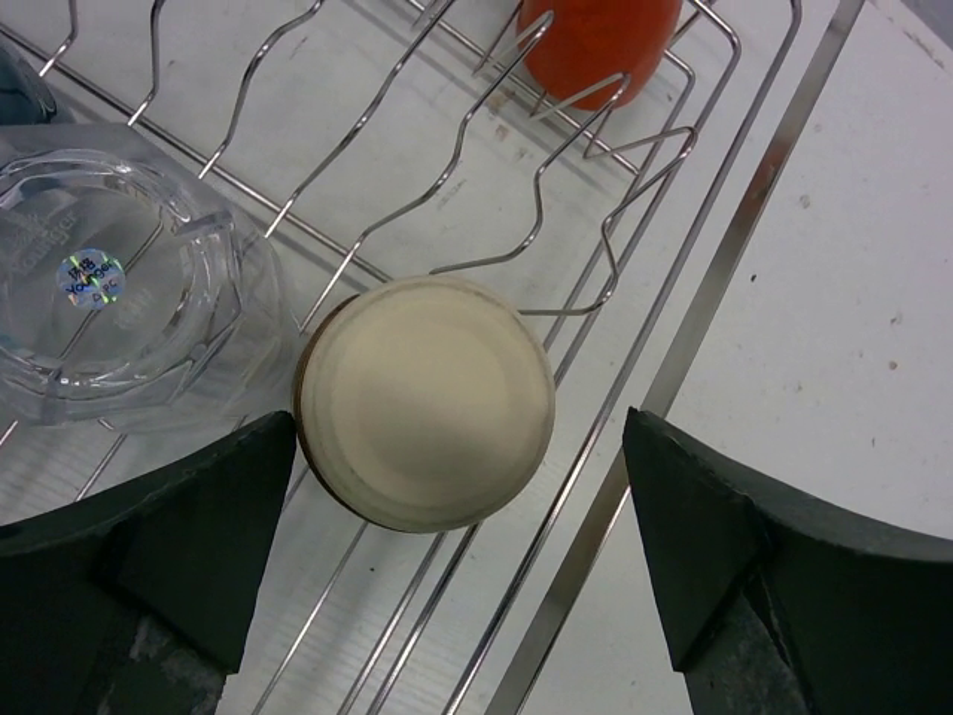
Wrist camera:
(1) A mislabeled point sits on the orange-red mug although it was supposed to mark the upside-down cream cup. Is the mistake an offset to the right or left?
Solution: right
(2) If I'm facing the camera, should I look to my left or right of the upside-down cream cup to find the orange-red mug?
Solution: left
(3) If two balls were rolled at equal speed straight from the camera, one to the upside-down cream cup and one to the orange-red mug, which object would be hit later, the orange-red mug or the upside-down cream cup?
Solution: the orange-red mug
